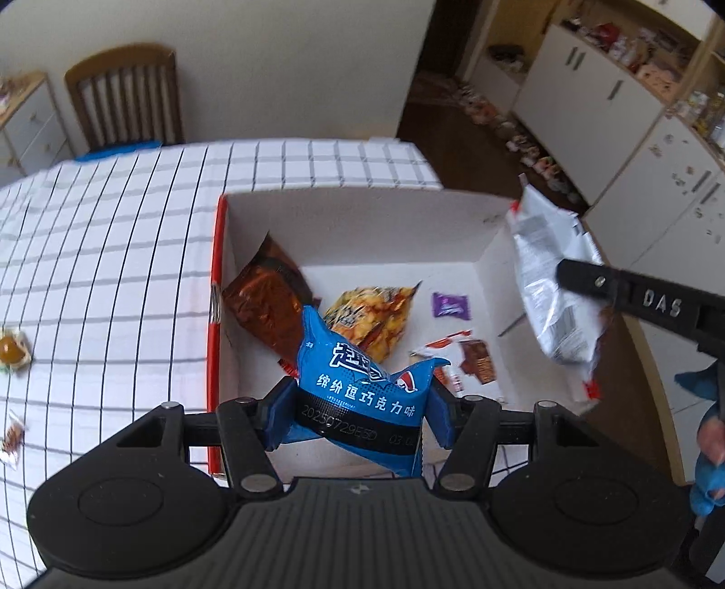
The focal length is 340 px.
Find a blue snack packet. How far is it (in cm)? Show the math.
Position in the image: (366, 410)
Edges: (299, 374), (424, 411)
Apparent span = √((424 − 299)² + (411 − 374)²) = 130 px
Actual span ≈ 5.0 cm
Distance = focal length × actual span / apparent span = 340 × 5.0 / 130 = 13.1 cm
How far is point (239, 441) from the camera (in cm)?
7.5
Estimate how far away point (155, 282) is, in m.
0.308
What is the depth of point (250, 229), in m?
0.280
